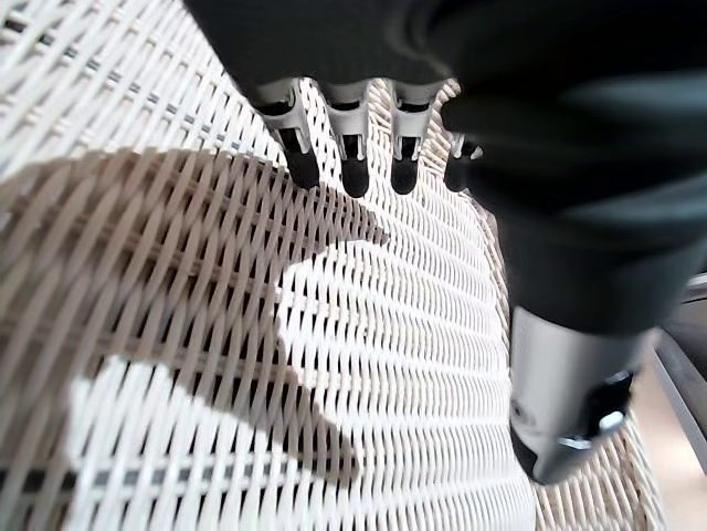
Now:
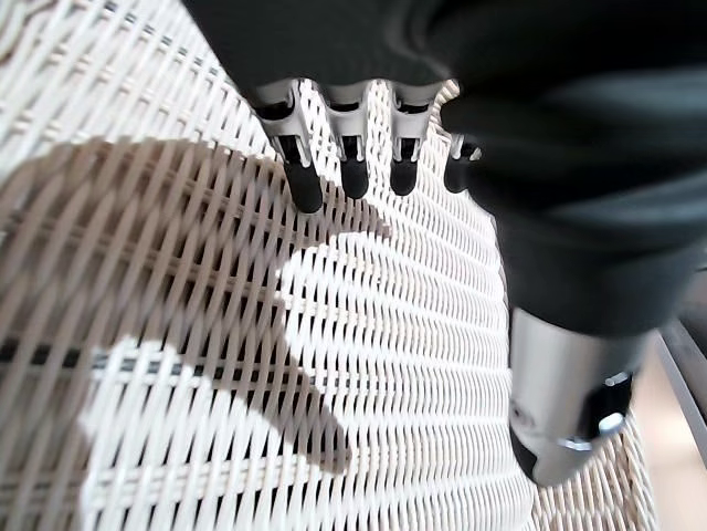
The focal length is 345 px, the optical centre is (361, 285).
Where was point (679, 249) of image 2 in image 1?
on the gripper
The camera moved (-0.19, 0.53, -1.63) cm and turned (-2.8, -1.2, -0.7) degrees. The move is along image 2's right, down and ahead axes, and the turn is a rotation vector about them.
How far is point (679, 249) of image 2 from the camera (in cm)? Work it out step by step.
In image 1: it moves with the camera, so can't triangulate
Depth ≈ 5.0 cm
